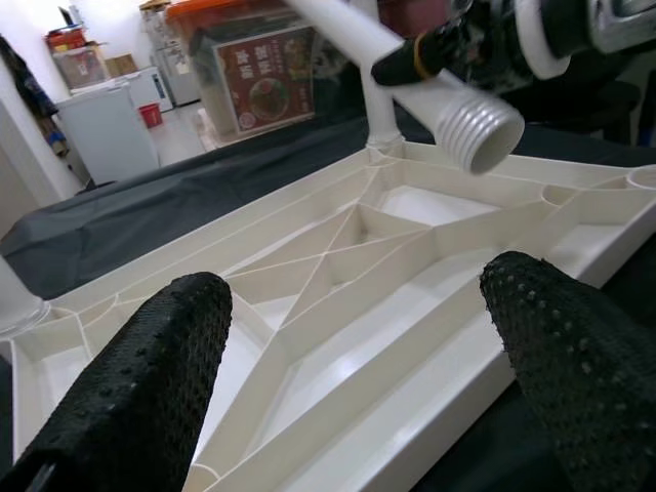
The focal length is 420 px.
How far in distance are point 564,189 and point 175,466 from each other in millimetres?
352

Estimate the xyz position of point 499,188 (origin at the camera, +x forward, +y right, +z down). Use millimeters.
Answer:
(393, 158, -56)

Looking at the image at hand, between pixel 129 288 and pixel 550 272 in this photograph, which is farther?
pixel 129 288

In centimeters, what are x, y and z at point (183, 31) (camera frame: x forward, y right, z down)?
(72.2, -26.0, -37.8)

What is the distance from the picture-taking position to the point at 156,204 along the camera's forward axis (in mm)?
622

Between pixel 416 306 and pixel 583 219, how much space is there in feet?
0.505

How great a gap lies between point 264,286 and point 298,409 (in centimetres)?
12.1

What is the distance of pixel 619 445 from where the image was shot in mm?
61

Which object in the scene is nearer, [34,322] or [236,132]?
[34,322]

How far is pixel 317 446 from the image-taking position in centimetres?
21.8

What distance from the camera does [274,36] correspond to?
783 mm

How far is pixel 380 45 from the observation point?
32.9 centimetres

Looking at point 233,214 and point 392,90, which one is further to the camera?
point 233,214

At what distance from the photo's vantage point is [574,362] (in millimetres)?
67

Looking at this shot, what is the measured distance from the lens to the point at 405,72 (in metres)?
0.289

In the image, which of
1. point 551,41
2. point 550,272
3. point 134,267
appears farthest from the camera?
point 134,267

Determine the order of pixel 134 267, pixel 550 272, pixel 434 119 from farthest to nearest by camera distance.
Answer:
pixel 134 267
pixel 434 119
pixel 550 272

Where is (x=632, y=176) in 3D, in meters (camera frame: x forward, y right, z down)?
(0.316, 0.229, -0.054)

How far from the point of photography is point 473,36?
0.797 feet

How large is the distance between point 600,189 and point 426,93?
0.520 feet

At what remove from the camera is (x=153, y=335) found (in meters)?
0.068

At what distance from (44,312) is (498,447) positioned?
14.09 inches

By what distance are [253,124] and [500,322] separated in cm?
82.1
